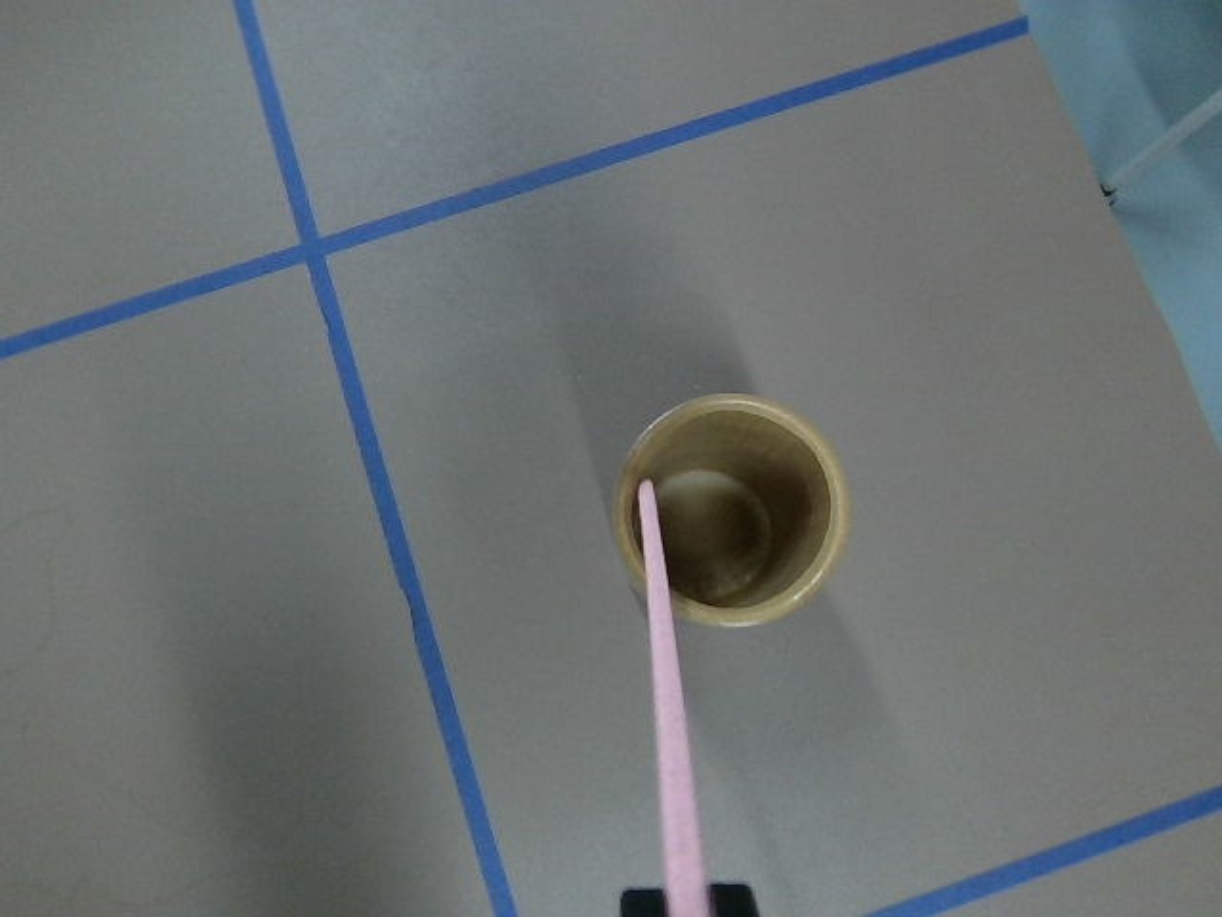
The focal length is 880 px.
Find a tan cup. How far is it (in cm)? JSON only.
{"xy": [753, 497], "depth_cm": 41.2}
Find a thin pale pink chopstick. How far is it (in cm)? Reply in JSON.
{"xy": [676, 784], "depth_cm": 17.2}
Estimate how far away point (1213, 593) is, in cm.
43.4
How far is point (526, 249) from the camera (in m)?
0.466
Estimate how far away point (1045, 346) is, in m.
0.455
